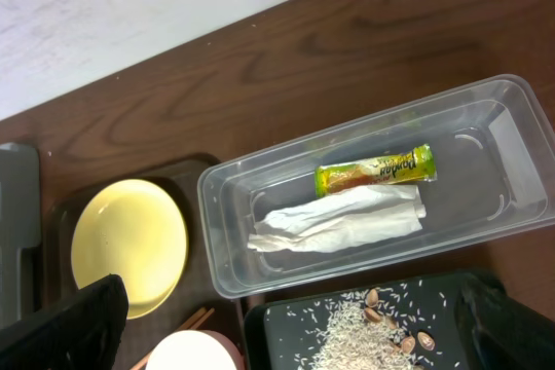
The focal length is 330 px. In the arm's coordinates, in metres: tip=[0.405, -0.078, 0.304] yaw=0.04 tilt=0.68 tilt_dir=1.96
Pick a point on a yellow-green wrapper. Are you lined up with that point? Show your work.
Yellow-green wrapper: pixel (409, 165)
Going straight down, the gripper lands at: (357, 265)
Gap right in the picture ≈ 0.060 m
Gap up in the picture ≈ 0.107 m
Picture right, in the arm's axes = (cos(yaw), sin(yaw)) = (cos(0.04), sin(0.04)) = (0.999, 0.040)
Picture up, in the arm's axes = (-sin(yaw), cos(yaw)) = (-0.040, 0.999)
Move = gap right × picture right + gap up × picture up = 0.060 × (0.999, 0.040) + 0.107 × (-0.040, 0.999) = (0.056, 0.109) m
Target = tip + move = (0.405, -0.078) + (0.056, 0.109) = (0.461, 0.031) m
Distance to move = √(0.056² + 0.109²) = 0.123 m
Lined up (within 0.02 m)? 0.123 ≥ 0.02, so no
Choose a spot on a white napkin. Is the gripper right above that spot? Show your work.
White napkin: pixel (370, 214)
Going straight down, the gripper lands at: (357, 265)
Gap right in the picture ≈ 0.016 m
Gap up in the picture ≈ 0.054 m
Picture right, in the arm's axes = (cos(yaw), sin(yaw)) = (cos(0.04), sin(0.04)) = (0.999, 0.040)
Picture up, in the arm's axes = (-sin(yaw), cos(yaw)) = (-0.040, 0.999)
Move = gap right × picture right + gap up × picture up = 0.016 × (0.999, 0.040) + 0.054 × (-0.040, 0.999) = (0.014, 0.055) m
Target = tip + move = (0.405, -0.078) + (0.014, 0.055) = (0.419, -0.023) m
Distance to move = √(0.014² + 0.055²) = 0.057 m
Lined up (within 0.02 m)? 0.057 ≥ 0.02, so no
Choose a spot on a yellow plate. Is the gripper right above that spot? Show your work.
Yellow plate: pixel (131, 234)
Going straight down, the gripper lands at: (357, 265)
Gap right in the picture ≈ -0.316 m
Gap up in the picture ≈ 0.036 m
Picture right, in the arm's axes = (cos(yaw), sin(yaw)) = (cos(0.04), sin(0.04)) = (0.999, 0.040)
Picture up, in the arm's axes = (-sin(yaw), cos(yaw)) = (-0.040, 0.999)
Move = gap right × picture right + gap up × picture up = -0.316 × (0.999, 0.040) + 0.036 × (-0.040, 0.999) = (-0.317, 0.023) m
Target = tip + move = (0.405, -0.078) + (-0.317, 0.023) = (0.088, -0.055) m
Distance to move = √((-0.317)² + 0.023²) = 0.318 m
Lined up (within 0.02 m)? 0.318 ≥ 0.02, so no
